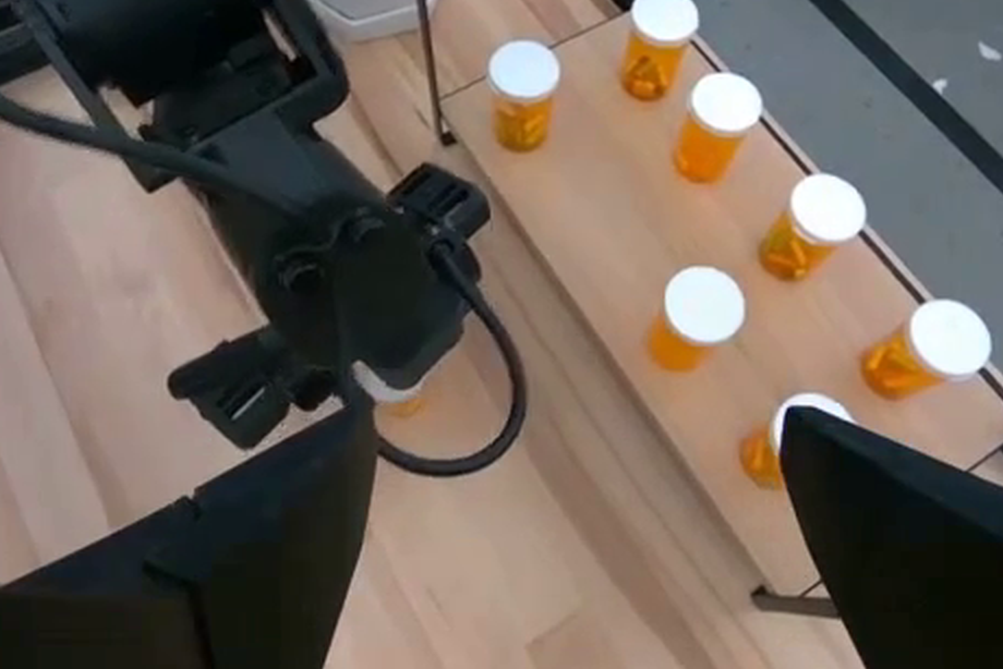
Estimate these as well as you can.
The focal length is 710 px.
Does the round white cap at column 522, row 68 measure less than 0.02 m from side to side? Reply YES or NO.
NO.
